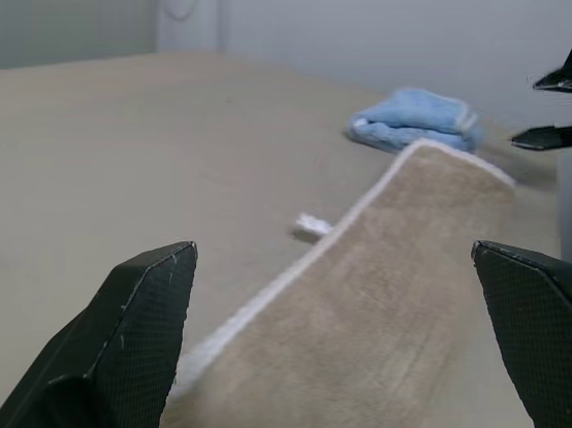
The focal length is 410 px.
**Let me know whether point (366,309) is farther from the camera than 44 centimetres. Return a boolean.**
false

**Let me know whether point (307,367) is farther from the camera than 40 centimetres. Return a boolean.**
false

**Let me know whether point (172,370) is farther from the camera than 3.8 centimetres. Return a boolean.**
true

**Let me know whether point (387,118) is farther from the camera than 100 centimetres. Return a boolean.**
false

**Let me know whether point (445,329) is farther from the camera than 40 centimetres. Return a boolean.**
false

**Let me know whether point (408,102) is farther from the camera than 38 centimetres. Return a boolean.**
true

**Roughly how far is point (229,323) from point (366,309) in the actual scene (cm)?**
8.0 centimetres

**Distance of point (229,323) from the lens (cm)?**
22.8 centimetres

